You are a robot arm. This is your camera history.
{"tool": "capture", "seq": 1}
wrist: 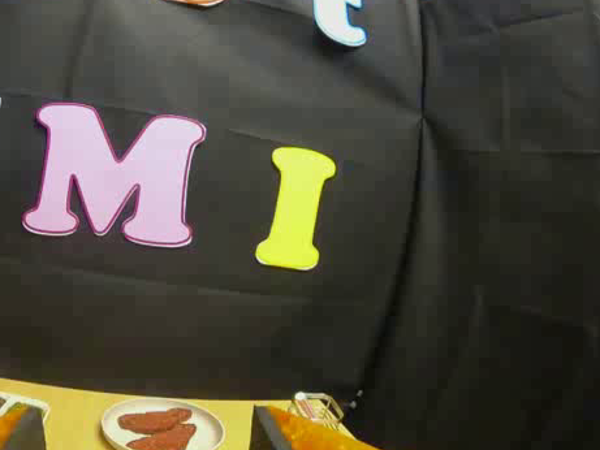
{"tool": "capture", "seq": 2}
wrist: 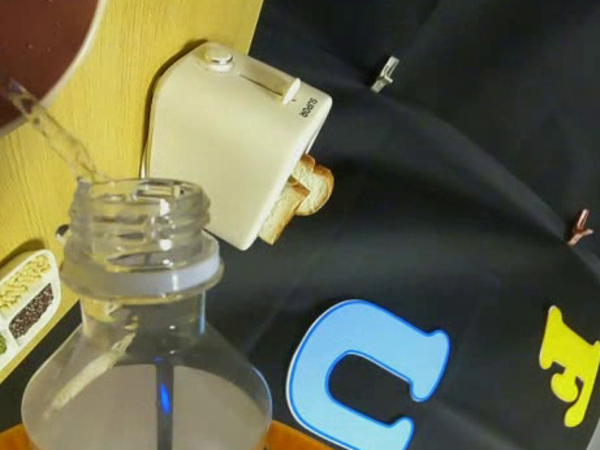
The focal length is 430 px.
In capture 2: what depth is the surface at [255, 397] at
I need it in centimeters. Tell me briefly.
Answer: About 9.8 centimeters.
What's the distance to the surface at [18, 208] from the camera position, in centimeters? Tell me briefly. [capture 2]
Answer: It's 28.8 centimeters away.
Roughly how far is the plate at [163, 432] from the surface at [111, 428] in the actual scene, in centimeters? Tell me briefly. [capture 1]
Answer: Just about 8.4 centimeters.
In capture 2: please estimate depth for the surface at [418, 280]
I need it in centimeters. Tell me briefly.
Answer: Roughly 86.9 centimeters.
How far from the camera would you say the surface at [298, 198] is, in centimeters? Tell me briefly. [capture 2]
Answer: Roughly 45.9 centimeters.
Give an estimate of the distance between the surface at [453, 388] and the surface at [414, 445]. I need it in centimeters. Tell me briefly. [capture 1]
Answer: 21.1 centimeters
